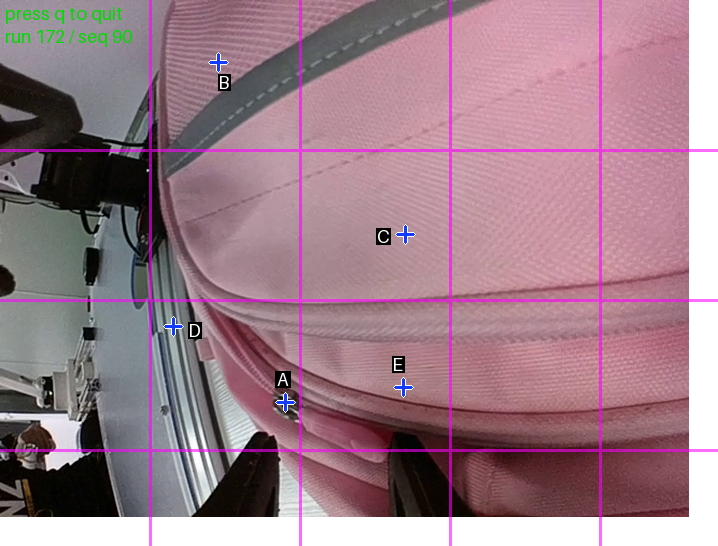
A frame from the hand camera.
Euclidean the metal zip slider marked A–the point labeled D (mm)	281
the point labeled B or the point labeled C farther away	point labeled B
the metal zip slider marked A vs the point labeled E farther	metal zip slider marked A
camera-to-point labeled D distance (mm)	348
